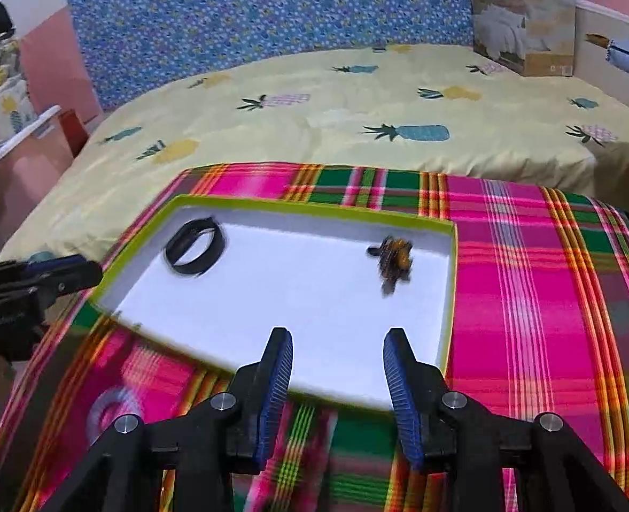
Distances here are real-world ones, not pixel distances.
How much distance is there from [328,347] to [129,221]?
1.500 feet

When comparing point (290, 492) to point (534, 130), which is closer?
point (290, 492)

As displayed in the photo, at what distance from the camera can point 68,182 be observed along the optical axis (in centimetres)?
70.0

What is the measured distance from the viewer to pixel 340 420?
0.180 meters

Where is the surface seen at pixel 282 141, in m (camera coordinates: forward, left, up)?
(0.619, 0.065, 0.224)

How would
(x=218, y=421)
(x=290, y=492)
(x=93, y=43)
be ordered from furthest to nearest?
1. (x=93, y=43)
2. (x=290, y=492)
3. (x=218, y=421)

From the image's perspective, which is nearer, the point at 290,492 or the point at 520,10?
the point at 290,492

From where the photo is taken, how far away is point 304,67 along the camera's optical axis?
106.7 centimetres

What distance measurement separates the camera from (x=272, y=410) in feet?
0.272

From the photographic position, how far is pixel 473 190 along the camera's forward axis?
0.315 metres

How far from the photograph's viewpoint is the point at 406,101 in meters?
0.735

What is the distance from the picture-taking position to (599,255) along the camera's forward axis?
0.224 meters

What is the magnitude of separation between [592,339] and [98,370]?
1.293ft

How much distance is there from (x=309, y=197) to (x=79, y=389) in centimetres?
29.2

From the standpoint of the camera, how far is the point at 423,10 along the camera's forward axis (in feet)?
3.508

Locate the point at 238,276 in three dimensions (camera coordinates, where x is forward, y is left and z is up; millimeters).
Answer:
(275, 65, -18)

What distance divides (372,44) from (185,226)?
1286 mm

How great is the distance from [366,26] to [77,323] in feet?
4.621

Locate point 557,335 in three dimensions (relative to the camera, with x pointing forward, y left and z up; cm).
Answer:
(18.7, -17.6, -5.9)

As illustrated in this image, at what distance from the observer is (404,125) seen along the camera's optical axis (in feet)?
2.050

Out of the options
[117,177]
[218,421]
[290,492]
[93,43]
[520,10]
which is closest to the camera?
[218,421]

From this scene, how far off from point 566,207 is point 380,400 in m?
0.284

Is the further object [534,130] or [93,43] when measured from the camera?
[93,43]
